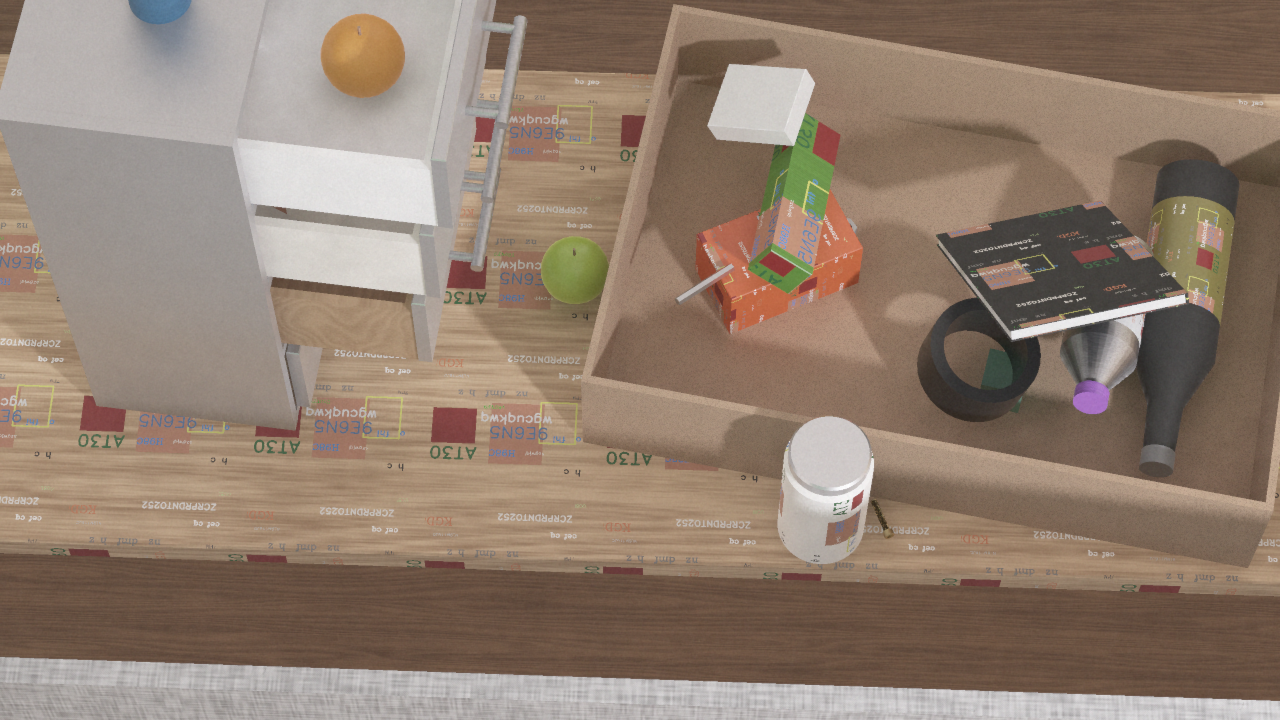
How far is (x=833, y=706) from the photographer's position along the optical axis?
228.9 centimetres

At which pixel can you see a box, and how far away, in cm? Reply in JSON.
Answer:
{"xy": [761, 104], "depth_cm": 277.7}

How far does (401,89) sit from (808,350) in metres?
0.51

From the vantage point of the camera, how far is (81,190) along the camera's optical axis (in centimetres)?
241.7

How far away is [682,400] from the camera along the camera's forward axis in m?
2.64

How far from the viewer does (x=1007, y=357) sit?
2.75 m

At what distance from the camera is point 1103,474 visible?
2607 millimetres

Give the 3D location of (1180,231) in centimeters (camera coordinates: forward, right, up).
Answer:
(276.7, 48.9, 11.6)

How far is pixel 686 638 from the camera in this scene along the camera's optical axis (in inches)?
143.82

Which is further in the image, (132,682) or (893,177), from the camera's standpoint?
(893,177)

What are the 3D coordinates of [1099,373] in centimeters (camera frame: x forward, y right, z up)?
(265.8, 39.9, -1.2)

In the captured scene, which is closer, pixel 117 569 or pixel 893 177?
pixel 893 177

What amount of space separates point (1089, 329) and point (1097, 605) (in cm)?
106.8

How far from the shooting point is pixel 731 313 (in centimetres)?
276.5

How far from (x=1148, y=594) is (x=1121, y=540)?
100.4 cm

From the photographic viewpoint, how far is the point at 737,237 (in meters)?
2.77

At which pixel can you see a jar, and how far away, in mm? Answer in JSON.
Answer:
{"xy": [825, 489], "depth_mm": 2564}

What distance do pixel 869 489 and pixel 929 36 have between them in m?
1.54

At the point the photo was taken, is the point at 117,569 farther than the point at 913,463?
Yes
